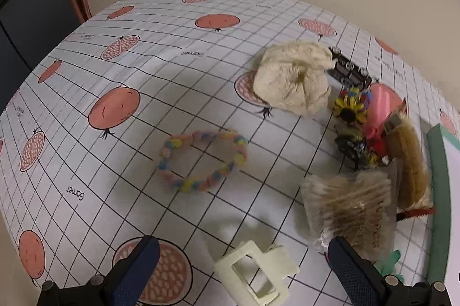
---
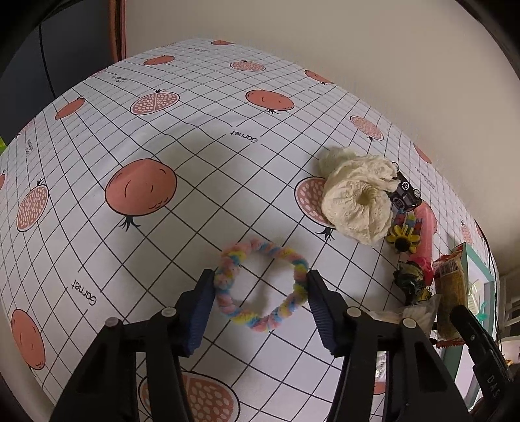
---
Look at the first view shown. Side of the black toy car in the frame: right.
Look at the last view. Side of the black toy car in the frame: right.
